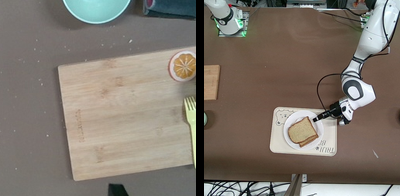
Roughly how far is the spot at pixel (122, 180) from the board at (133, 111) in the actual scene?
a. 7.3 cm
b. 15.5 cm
b
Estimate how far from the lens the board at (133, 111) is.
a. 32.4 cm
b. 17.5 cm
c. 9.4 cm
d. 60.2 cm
d
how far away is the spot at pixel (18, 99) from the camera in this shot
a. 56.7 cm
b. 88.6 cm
a
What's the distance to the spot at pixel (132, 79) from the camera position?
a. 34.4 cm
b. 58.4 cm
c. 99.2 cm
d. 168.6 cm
b
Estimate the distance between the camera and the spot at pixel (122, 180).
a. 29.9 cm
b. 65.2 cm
b
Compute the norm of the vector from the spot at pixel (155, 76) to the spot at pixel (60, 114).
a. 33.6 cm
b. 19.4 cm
b
